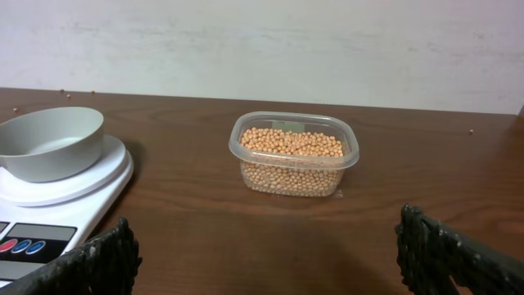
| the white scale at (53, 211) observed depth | 28.3 cm |
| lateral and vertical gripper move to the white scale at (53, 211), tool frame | 22.2 cm left and 11.0 cm down |
